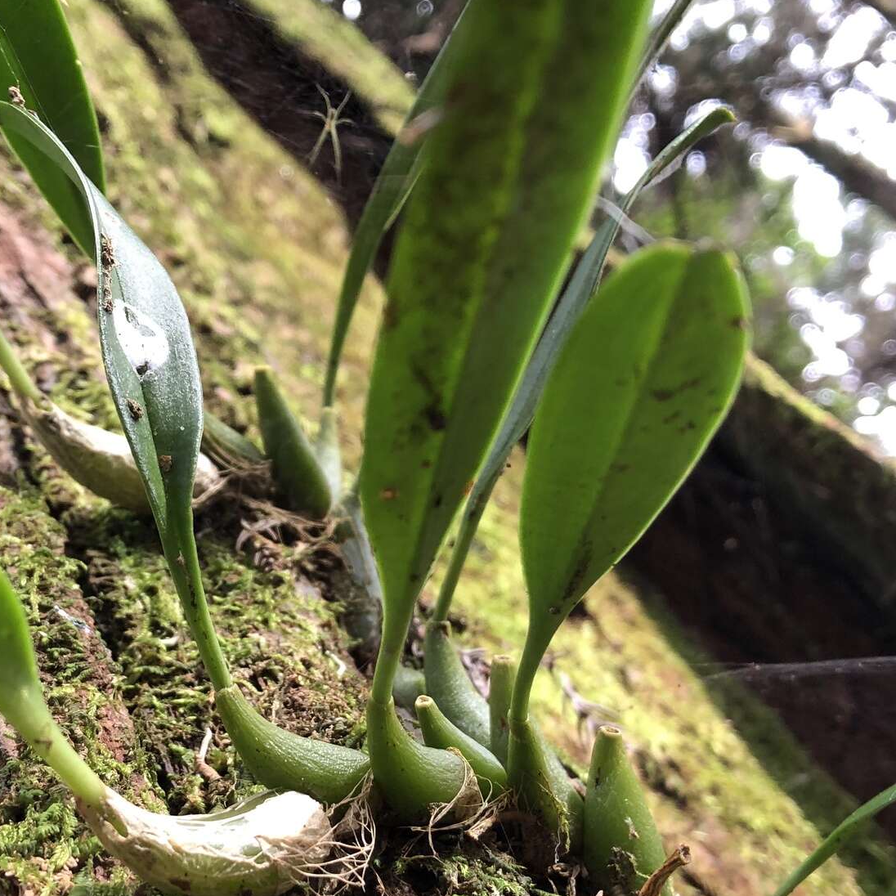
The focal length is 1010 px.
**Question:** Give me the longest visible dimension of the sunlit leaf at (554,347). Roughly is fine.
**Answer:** 8 cm

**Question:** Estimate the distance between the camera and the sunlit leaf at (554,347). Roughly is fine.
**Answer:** 14 cm

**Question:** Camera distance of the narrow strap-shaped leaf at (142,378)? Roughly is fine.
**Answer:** 13 cm

